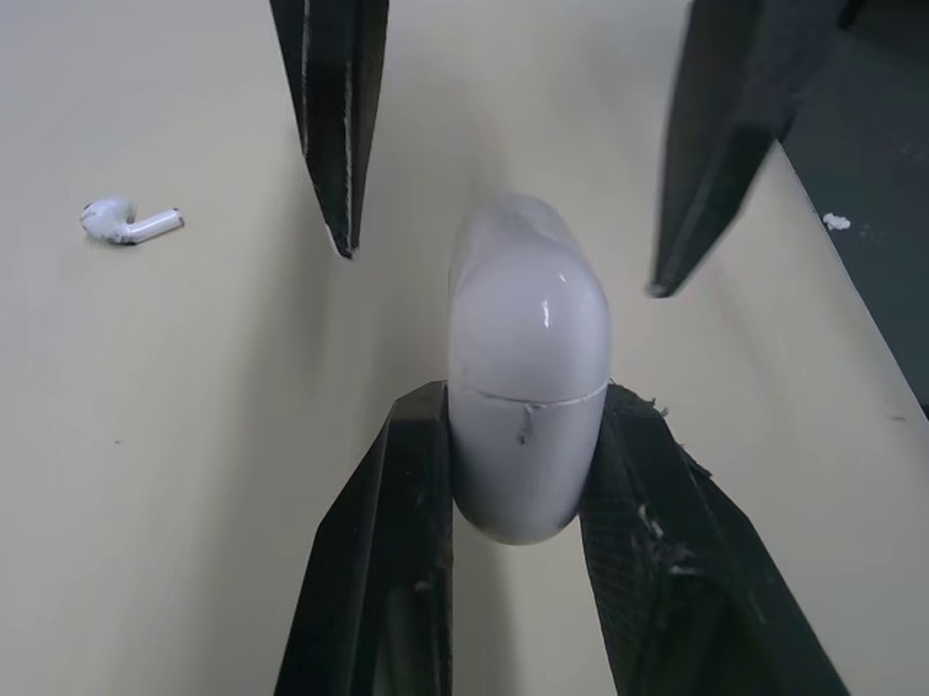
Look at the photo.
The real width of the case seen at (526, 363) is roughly 1.9cm.
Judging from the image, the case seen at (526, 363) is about 4.9cm long.
